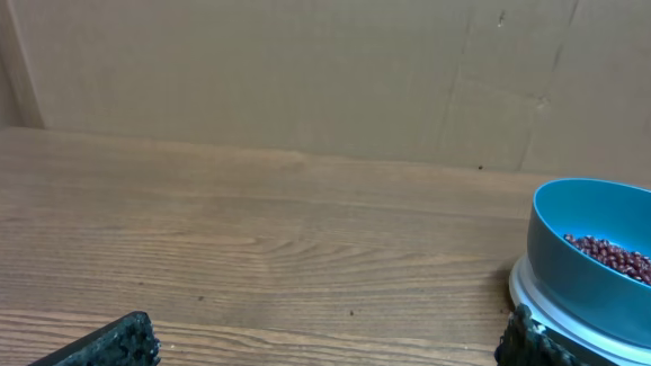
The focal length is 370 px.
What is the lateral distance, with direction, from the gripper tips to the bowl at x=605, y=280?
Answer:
Looks like 18.1 centimeters right.
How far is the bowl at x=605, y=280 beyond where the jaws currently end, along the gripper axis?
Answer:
12.4 centimeters.
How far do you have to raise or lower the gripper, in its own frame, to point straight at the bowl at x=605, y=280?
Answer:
You'd move 8.1 centimeters down.
